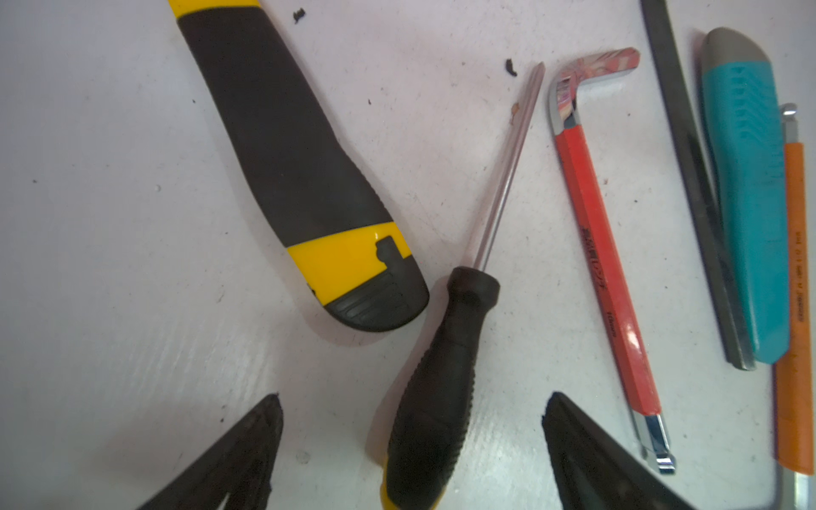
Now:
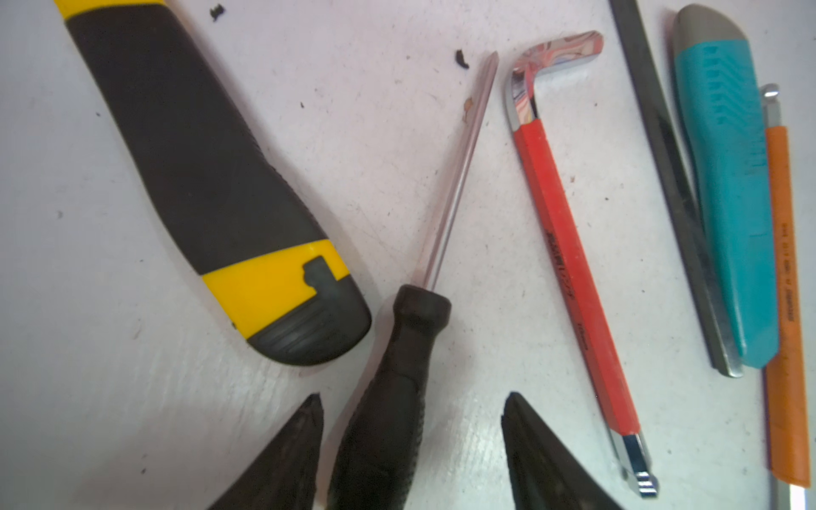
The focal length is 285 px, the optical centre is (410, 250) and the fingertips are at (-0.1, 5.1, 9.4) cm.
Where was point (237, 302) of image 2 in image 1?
[318, 272]
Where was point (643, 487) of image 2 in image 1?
[662, 464]
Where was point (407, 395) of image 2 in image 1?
[462, 363]
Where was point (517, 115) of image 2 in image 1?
[559, 121]
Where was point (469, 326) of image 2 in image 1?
[509, 309]
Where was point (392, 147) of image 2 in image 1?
[447, 144]
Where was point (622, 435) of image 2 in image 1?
[645, 415]
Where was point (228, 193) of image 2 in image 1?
[313, 176]
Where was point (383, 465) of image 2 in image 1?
[443, 420]
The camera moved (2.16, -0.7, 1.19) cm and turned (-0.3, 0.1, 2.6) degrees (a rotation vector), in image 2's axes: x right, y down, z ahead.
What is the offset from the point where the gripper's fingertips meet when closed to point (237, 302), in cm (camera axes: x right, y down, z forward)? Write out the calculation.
Same point in image 1: (318, 272)
Lens distortion: small
With the camera's turn undone = (318, 272) rotated by (0.3, -0.1, -2.6) degrees = (319, 275)
Parallax in x = 319 − 237 = 82 px
Pixels from centre = 319 − 410 = -91 px
Depth = (focal length × move right − pixels from centre × move ahead) ÷ parallax = (285 × 2.16 − (-91) × 1.19) ÷ 82 = (615.6 − (-108.29)) ÷ 82 = 723.89 ÷ 82 = 8.8 cm
Right of the camera = (x − centre x) × depth ÷ focal length = (237 − 410) × 8.8 ÷ 285 = -5.3 cm
Down from the camera = (y − centre y) × depth ÷ focal length = (302 − 250) × 8.8 ÷ 285 = 1.6 cm
Offset = (right, down, depth) − fingertips = (-5.3, 1.6, 8.8) − (-0.1, 5.1, 9.4) = (-5.2, -3.5, -0.6) cm
If I closed now, would that point be between the fingertips? no
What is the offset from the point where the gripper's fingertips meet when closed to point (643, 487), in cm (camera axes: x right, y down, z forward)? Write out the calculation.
Same point in image 1: (662, 464)
Lens distortion: small
With the camera's turn undone = (662, 464) rotated by (0.3, -0.1, -2.6) degrees = (670, 450)
Parallax in y = 450 − 487 = -37 px
Pixels from centre = 450 − 250 = 200 px
Depth = (focal length × move down − pixels from centre × move ahead) ÷ parallax = (285 × (-0.7) − 200 × 1.19) ÷ (-37) = (-199.5 − 238) ÷ (-37) = -437.5 ÷ (-37) = 11.8 cm
Right of the camera ≈ 9.7 cm
Down from the camera ≈ 9.2 cm
Offset = (right, down, depth) − fingertips = (9.7, 9.2, 11.8) − (-0.1, 5.1, 9.4) = (9.8, 4.1, 2.4) cm
If I closed now, would that point be between the fingertips? no
